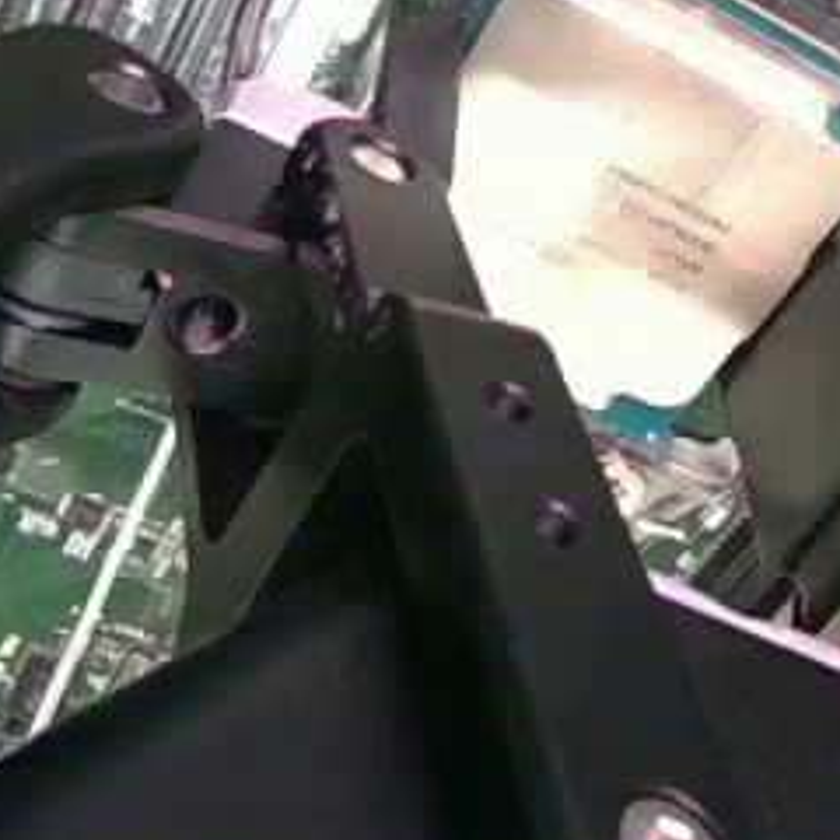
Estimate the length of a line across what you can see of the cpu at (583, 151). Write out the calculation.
True size ≈ 4.1 cm
Opposite edges: (463, 85), (799, 272)
Size in the image = √((799 − 463)² + (272 − 85)²) = 385 px
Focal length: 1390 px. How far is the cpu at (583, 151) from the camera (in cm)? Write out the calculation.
Depth = focal length × true size ÷ size in the image = 1390 × 4.1 ÷ 385 = 14.8 cm
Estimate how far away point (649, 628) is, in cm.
7.4
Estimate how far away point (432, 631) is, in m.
0.073
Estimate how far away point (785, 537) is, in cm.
13.4
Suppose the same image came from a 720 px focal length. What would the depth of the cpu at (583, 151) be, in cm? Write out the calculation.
Depth = focal length × true size ÷ size in the image = 720 × 4.1 ÷ 385 = 7.7 cm
